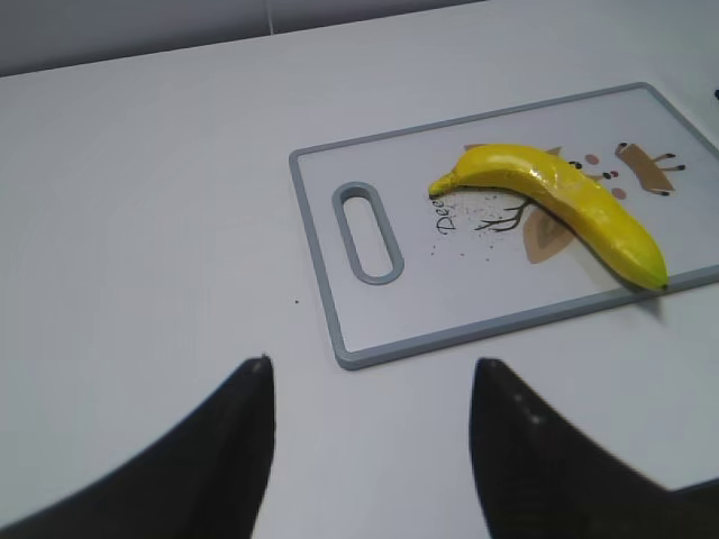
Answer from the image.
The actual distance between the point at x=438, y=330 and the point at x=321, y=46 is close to 39.7 centimetres.
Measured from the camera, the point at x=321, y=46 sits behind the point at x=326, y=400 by 27.2 centimetres.
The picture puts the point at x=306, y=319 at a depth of 40.4 centimetres.
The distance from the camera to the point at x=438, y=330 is 38.4 centimetres.
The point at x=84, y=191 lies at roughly 50.6 centimetres from the camera.
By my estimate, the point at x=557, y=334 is 38.4 centimetres from the camera.
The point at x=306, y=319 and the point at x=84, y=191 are 25.7 centimetres apart.
